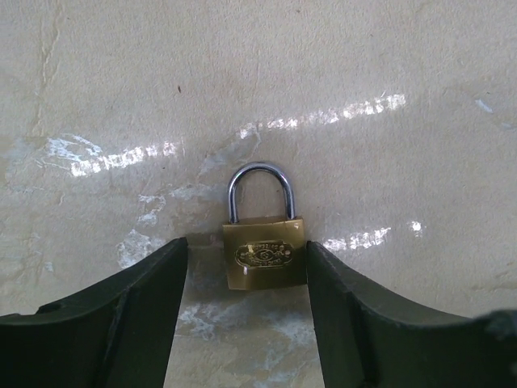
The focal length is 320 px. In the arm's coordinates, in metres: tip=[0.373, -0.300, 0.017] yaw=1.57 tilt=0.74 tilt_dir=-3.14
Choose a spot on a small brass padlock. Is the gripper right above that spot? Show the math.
Small brass padlock: pixel (266, 257)
Going straight down, the gripper lands at: (246, 248)
Error right in the picture ≈ 0.009 m
Error up in the picture ≈ -0.003 m
Picture right, in the arm's axes = (cos(yaw), sin(yaw)) = (cos(1.57), sin(1.57)) = (0.001, 1.000)
Picture up, in the arm's axes = (-sin(yaw), cos(yaw)) = (-1.000, 0.001)
Move = error right × picture right + error up × picture up = 0.009 × (0.001, 1.000) + (-0.003) × (-1.000, 0.001) = (0.003, 0.009) m
Target = tip + move = (0.373, -0.300) + (0.003, 0.009) = (0.376, -0.291) m
Distance to move = √(0.003² + 0.009²) = 0.009 m
Lined up (within 0.02 m)? 0.009 < 0.02, so yes
